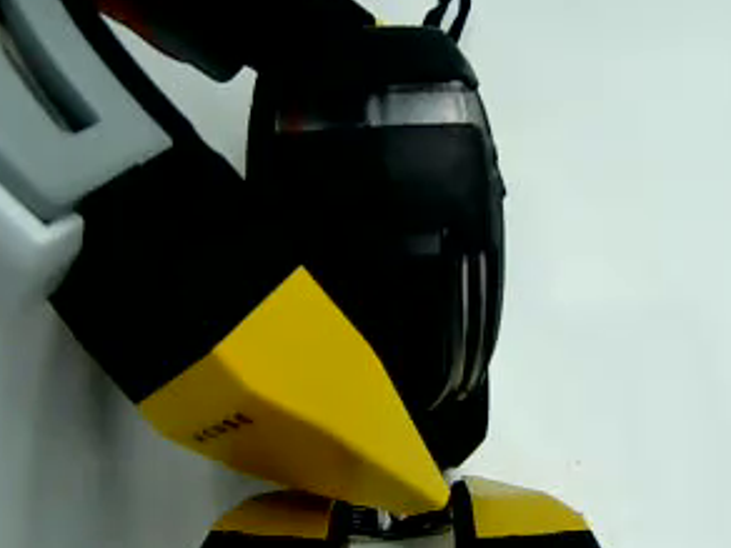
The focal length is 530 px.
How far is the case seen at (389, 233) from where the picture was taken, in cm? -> 7.7 cm
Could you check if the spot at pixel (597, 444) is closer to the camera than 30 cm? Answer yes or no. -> Yes
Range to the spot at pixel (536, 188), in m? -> 0.179 m
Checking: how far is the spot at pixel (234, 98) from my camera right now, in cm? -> 21.1 cm
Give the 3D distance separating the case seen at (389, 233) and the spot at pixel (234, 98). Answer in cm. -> 16.1 cm
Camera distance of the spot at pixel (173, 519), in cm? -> 12.3 cm
